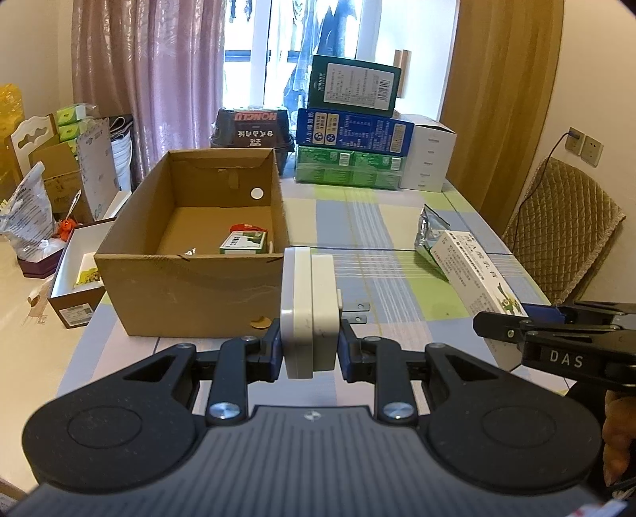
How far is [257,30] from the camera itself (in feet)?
4.51

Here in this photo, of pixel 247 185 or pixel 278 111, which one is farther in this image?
pixel 278 111

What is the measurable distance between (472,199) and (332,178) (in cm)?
64.8

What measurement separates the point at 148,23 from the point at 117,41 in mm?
246

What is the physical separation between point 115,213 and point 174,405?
1.43 metres

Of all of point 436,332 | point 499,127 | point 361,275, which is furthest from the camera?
point 499,127

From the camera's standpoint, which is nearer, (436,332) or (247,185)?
(436,332)

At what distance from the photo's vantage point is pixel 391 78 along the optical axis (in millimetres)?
572

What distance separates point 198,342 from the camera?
33.5 centimetres

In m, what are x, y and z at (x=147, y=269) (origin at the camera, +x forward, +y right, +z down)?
(0.265, -0.165, 0.016)

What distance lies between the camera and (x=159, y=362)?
0.08 meters

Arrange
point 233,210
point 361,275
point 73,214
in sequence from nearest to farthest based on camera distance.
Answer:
point 361,275 → point 233,210 → point 73,214

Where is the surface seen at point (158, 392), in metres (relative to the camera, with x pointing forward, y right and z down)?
(0.061, -0.039, 0.035)

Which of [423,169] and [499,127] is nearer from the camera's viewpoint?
[423,169]

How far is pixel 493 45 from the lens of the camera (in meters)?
0.65

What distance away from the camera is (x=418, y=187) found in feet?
2.52

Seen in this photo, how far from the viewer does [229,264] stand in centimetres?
27.7

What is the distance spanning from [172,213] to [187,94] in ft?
4.15

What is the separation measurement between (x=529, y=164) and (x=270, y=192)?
1065mm

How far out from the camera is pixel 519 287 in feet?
1.58

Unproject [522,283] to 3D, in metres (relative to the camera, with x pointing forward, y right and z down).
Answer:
(0.495, 0.431, 0.062)

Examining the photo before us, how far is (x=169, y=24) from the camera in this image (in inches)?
43.65

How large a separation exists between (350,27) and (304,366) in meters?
2.34
